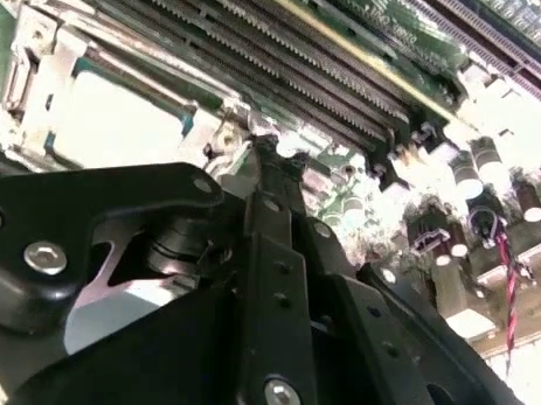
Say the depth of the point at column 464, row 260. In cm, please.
20 cm
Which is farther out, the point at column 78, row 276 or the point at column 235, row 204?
the point at column 235, row 204
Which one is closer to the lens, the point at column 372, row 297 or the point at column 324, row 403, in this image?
the point at column 324, row 403
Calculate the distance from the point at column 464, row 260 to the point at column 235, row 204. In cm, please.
12 cm
